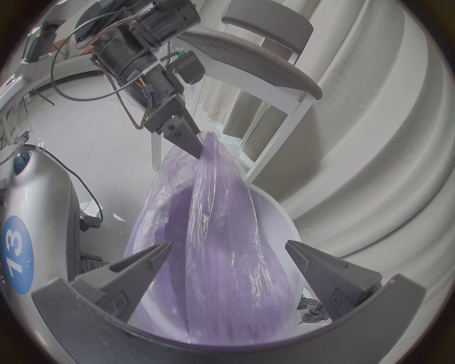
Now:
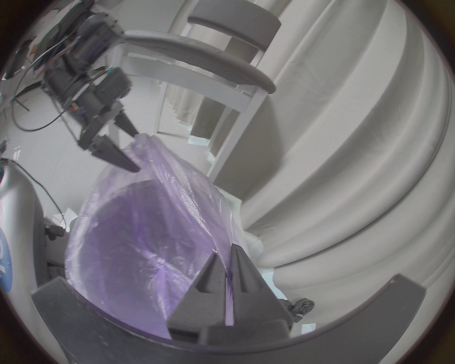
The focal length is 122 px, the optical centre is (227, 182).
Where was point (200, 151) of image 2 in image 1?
[232, 150]
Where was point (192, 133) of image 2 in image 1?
[224, 132]
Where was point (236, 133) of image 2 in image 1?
[282, 135]
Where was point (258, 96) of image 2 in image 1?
[307, 101]
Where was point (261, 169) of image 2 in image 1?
[298, 171]
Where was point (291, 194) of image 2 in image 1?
[330, 197]
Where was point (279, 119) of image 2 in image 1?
[320, 123]
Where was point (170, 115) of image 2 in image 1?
[201, 114]
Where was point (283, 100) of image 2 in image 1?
[324, 105]
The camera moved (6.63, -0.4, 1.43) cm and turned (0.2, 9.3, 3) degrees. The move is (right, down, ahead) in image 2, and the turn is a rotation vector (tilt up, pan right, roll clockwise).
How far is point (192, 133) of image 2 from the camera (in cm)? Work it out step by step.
Match in image 1: (224, 132)
Lens distortion: small
With the camera's turn undone = (224, 132) rotated by (-0.2, -9.3, -3) degrees = (201, 132)
Shift in x = 201 - 192 = 9 px, too small to triangulate
Depth: about 72.5 cm
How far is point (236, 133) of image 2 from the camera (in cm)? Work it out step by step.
Match in image 1: (282, 135)
Lens distortion: too large to triangulate
Depth: about 29.8 cm
